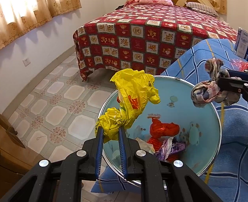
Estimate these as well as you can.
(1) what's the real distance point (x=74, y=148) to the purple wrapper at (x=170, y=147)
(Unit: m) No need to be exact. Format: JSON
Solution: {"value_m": 0.69}
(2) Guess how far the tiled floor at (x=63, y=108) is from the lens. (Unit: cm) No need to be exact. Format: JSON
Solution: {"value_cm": 101}
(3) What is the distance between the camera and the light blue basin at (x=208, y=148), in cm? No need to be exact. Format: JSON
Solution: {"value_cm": 17}
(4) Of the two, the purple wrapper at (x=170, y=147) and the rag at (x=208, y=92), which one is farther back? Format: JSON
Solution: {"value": "purple wrapper"}
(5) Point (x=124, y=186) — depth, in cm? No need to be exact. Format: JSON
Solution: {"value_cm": 35}
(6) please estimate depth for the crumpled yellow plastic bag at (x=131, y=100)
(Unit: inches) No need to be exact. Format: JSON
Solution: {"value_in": 5}
